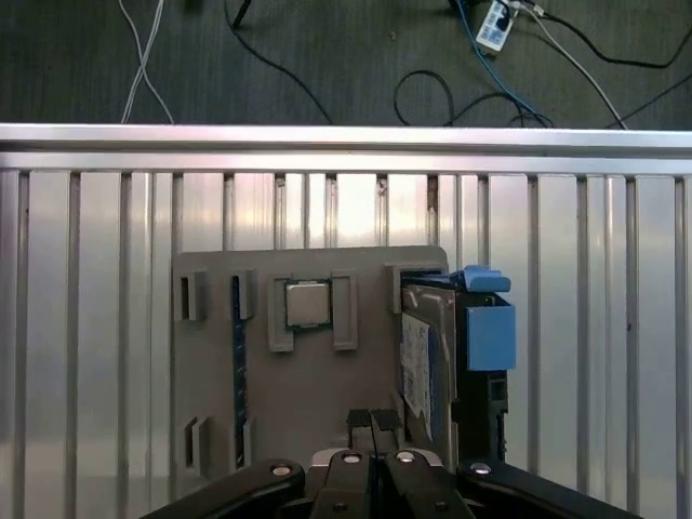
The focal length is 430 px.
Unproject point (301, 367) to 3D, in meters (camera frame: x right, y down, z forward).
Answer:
(-0.032, 0.077, 0.324)

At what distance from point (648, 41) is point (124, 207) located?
4.871ft

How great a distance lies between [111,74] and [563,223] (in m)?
1.28

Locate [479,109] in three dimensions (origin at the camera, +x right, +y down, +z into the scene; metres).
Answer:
(0.381, -0.432, 1.194)

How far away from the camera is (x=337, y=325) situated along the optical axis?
1.044 ft

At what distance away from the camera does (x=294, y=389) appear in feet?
1.06

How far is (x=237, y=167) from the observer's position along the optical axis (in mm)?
335

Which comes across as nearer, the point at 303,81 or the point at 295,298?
the point at 295,298

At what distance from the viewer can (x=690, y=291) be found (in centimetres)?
33.9

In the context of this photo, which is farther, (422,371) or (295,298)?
(295,298)

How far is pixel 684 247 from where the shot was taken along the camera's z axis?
341mm

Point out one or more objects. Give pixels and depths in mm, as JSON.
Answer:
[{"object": "square chip", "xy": [307, 304], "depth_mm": 315}, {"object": "disk", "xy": [425, 361], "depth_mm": 228}, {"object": "blue rail", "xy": [489, 334], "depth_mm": 175}]

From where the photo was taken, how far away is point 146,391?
1.084ft

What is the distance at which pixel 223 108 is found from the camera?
3.889 feet

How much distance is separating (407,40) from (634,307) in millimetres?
1074

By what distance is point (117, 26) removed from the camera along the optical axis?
1188mm

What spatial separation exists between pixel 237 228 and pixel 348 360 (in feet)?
0.44
